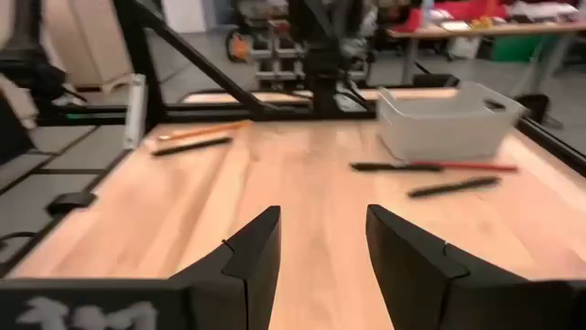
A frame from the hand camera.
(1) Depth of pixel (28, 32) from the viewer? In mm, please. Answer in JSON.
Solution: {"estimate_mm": 571}
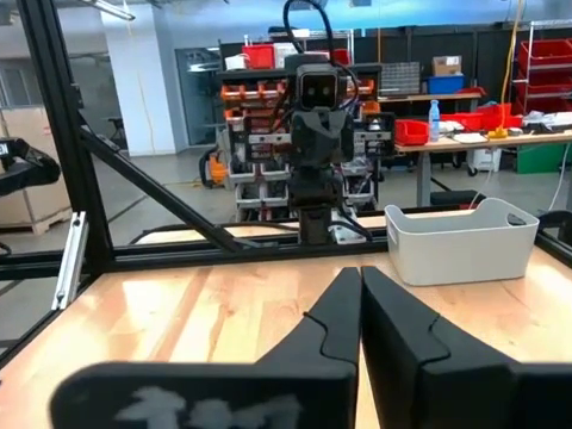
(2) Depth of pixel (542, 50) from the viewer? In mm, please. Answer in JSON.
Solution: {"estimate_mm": 3536}
